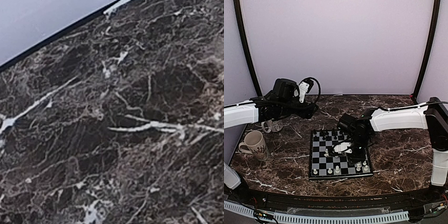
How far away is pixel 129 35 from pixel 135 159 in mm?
173

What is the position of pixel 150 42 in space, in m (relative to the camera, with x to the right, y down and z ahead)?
(0.047, -0.085, 0.437)

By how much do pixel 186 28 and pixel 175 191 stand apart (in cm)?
21.0

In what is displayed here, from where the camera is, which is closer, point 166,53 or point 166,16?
point 166,53

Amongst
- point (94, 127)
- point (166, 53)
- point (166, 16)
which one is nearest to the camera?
point (94, 127)

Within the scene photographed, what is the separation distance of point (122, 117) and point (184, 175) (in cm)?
9.6

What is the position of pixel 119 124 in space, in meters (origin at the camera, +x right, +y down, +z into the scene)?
(0.008, 0.013, 0.387)

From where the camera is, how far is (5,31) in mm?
476

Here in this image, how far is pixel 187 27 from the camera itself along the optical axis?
1.429ft

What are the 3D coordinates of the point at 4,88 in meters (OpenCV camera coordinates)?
(-0.142, -0.029, 0.463)

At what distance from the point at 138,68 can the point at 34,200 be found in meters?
0.19

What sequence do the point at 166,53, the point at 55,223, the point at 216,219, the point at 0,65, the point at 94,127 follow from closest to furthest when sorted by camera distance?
1. the point at 216,219
2. the point at 55,223
3. the point at 94,127
4. the point at 166,53
5. the point at 0,65

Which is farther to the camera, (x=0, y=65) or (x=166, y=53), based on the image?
(x=0, y=65)

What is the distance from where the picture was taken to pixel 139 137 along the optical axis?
0.37m

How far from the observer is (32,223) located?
1.158 feet

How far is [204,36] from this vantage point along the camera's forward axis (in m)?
0.42

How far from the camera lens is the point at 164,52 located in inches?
16.69

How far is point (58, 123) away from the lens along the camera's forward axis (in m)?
0.41

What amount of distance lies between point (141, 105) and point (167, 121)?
36mm

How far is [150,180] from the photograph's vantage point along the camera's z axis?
34.3cm

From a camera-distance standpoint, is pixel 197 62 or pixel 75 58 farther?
pixel 75 58

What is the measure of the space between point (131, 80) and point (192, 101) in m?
0.08

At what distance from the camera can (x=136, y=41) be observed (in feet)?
1.46
